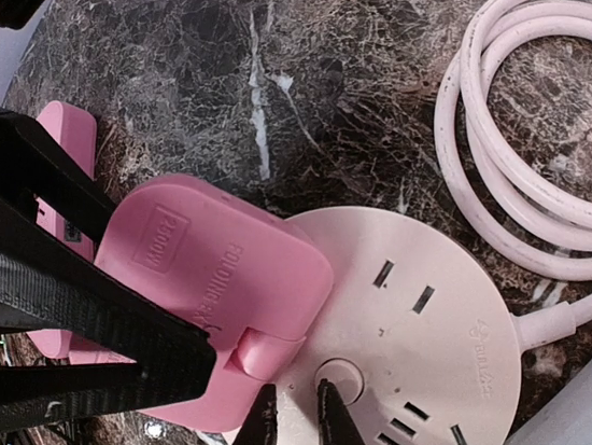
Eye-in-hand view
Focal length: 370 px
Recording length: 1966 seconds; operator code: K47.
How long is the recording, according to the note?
The recording is 1966 seconds long.

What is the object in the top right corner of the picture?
It is a coiled, pale cable.

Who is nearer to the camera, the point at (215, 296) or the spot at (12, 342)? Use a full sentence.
Between the point at (215, 296) and the spot at (12, 342), the one more in the foreground is the point at (215, 296).

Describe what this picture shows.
Black gripper fingers are at a pink folding socket lying against a round, pale power socket with a coiled cable, on a dark marbled surface.

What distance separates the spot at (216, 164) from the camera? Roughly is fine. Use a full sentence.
The camera depth at the spot at (216, 164) is 158 mm.

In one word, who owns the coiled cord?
Unknown

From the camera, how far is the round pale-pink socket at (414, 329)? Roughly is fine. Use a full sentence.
Judging by eye, the round pale-pink socket at (414, 329) is 89 mm from the camera.

